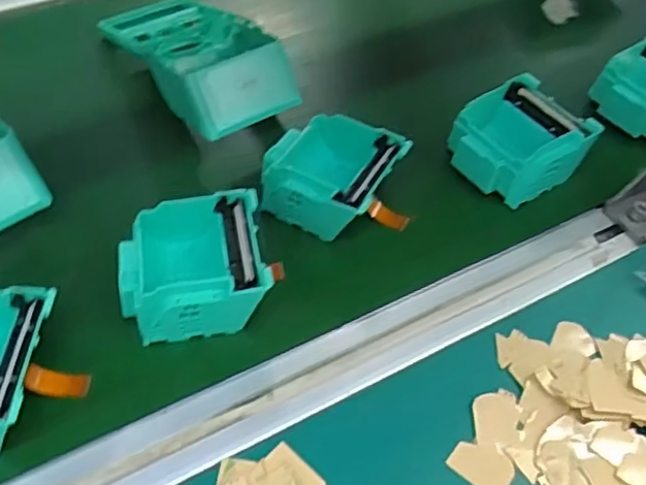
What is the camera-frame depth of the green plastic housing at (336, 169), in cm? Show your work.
Edges: (263, 155), (405, 154)
True span across the line of sight ≈ 9.2 cm
Span in the image = sqrt((405 - 263)^2 + (155 - 154)^2) = 142 px
Focal length ≈ 640 px
Depth = focal length * true span / span in the image = 640 * 9.2 / 142 = 41.5 cm
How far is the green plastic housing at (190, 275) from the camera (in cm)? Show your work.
Edges: (117, 268), (283, 269)
True span across the line of sight ≈ 9.4 cm
Span in the image = sqrt((283 - 117)^2 + (269 - 268)^2) = 166 px
Depth = focal length * true span / span in the image = 640 * 9.4 / 166 = 36.2 cm
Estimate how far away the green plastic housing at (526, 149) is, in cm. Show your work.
Edges: (466, 105), (569, 178)
True span across the line of sight ≈ 8.7 cm
Span in the image = sqrt((569 - 466)^2 + (178 - 105)^2) = 126 px
Depth = focal length * true span / span in the image = 640 * 8.7 / 126 = 44.2 cm
